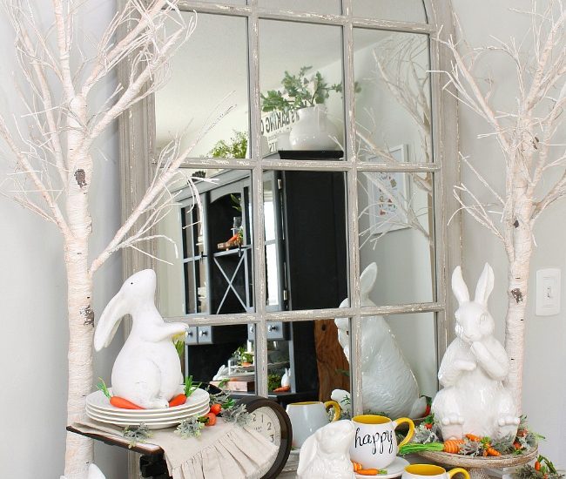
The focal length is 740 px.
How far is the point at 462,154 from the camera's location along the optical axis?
2.04 meters

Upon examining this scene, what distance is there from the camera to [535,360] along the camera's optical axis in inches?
72.8

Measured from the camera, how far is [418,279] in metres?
1.94

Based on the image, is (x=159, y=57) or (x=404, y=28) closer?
(x=159, y=57)

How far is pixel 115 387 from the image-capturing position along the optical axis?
53.9 inches

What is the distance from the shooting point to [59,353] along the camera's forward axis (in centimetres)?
162

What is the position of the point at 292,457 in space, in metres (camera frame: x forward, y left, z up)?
(1.75, -0.02, -0.52)

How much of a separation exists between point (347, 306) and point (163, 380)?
616 mm

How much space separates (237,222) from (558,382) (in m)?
0.87

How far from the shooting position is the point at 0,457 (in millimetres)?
1513

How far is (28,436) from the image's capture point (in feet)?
5.13

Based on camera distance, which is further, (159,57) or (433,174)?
(433,174)

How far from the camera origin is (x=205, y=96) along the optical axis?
67.4 inches

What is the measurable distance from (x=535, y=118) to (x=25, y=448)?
4.35 ft

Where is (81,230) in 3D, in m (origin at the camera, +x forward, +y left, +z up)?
(1.38, 0.38, 0.02)

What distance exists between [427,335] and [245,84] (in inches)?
31.6

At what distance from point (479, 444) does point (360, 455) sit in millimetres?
257

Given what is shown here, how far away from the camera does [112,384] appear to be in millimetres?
1386

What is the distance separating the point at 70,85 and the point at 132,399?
59 cm

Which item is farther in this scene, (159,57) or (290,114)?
(290,114)

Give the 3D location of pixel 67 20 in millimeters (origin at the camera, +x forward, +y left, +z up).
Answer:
(1383, 404, 410)
